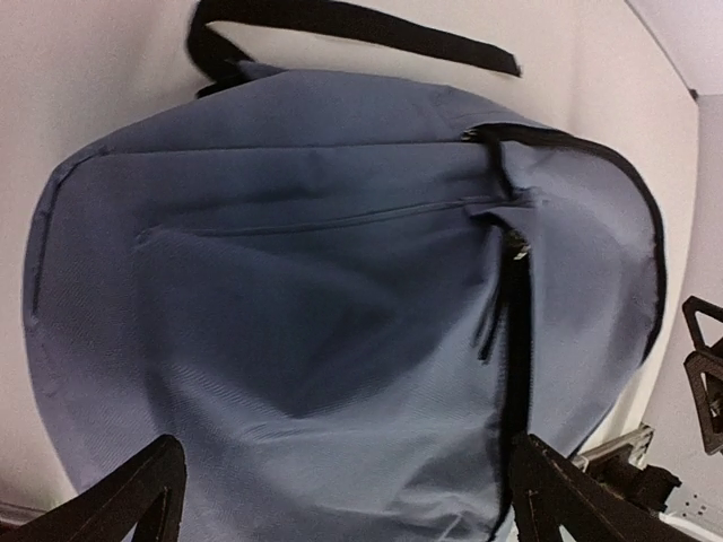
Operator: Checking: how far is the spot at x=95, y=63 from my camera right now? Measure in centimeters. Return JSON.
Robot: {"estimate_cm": 17.5}
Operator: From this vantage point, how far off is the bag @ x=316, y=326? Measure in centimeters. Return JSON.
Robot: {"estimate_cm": 14.6}
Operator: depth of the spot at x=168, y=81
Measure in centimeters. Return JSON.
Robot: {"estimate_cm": 19.7}
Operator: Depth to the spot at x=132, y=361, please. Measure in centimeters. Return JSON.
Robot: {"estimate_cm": 12.1}
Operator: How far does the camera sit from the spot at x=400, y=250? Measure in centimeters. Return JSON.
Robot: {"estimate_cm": 15.9}
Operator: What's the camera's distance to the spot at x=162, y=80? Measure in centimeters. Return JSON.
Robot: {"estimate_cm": 19.5}
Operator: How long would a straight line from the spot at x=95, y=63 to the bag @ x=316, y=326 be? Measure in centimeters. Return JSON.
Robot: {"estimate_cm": 20.4}
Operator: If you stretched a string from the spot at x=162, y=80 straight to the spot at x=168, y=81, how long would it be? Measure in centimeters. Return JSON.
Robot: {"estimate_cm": 0.4}
